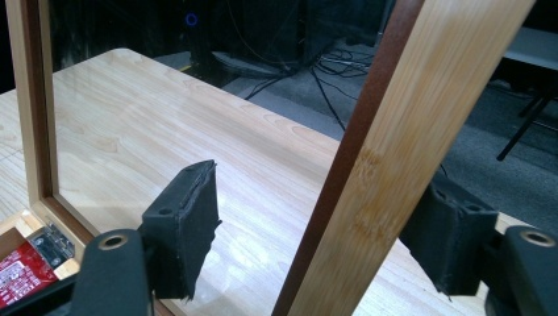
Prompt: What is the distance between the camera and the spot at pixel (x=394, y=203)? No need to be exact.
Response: 7 centimetres.

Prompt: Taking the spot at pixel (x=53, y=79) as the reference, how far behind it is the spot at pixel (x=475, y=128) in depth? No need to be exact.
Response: 122 centimetres.

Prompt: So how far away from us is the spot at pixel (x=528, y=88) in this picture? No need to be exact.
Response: 163 centimetres.

